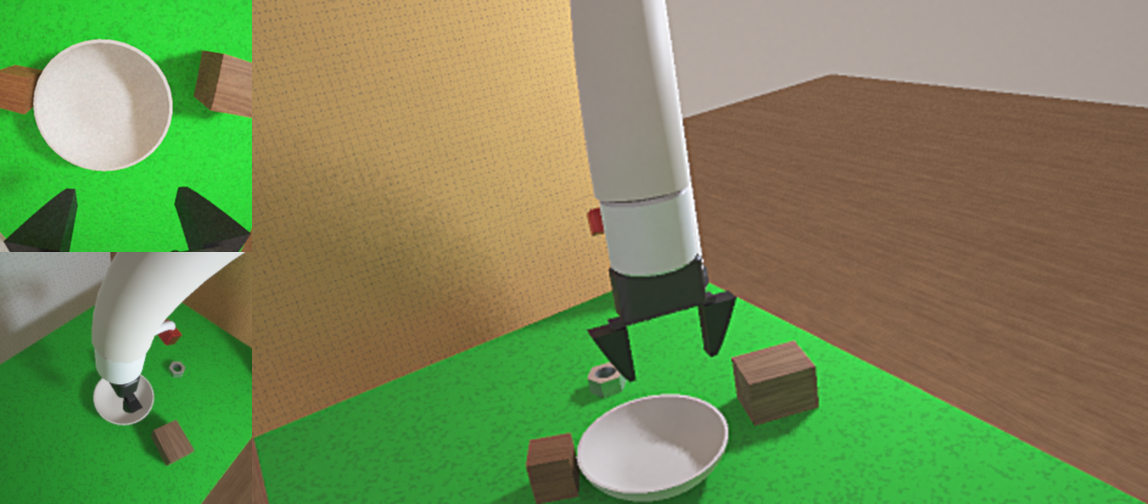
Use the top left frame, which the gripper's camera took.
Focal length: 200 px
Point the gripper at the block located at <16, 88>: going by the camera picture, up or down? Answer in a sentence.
Judging by the wrist camera, the tool tip reaches alignment with the block located at <16, 88> by moving up.
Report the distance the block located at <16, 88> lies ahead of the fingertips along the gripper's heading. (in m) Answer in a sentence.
Depth-wise, along the approach, the block located at <16, 88> lies in front of the fingers by 0.080m.
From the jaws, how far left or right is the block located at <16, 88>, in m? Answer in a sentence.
The off-center distance of the block located at <16, 88> from the gripper centerline is 0.108m left.
